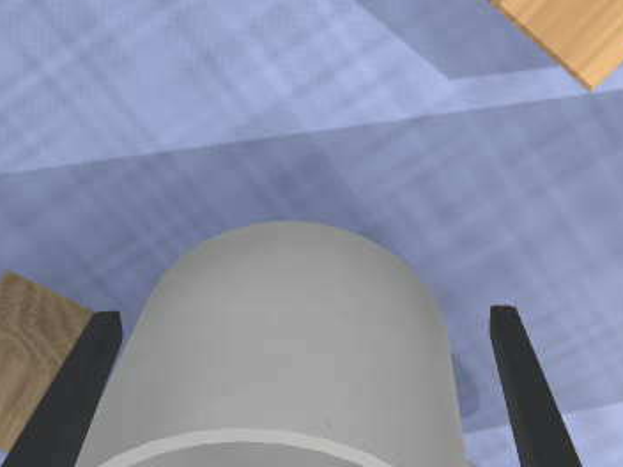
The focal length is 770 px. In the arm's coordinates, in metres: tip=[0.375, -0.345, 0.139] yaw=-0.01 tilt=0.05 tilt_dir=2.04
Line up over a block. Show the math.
Block: pixel (4, 361)
Spot straight below the gripper: (322, 194)
Offset right in the picture ≈ -0.077 m
Offset up in the picture ≈ -0.032 m
Picture right, in the arm's axes = (cos(yaw), sin(yaw)) = (cos(-0.01), sin(-0.01)) = (1.000, -0.010)
Picture up, in the arm's axes = (-sin(yaw), cos(yaw)) = (0.010, 1.000)
Move = offset right × picture right + offset up × picture up = -0.077 × (1.000, -0.010) + (-0.032) × (0.010, 1.000) = (-0.077, -0.031) m
Target = tip + move = (0.375, -0.345) + (-0.077, -0.031) = (0.298, -0.376) m
Distance to move = √((-0.077)² + (-0.031)²) = 0.083 m
Lined up before moving (within 0.02 m)? 0.083 ≥ 0.02, so no
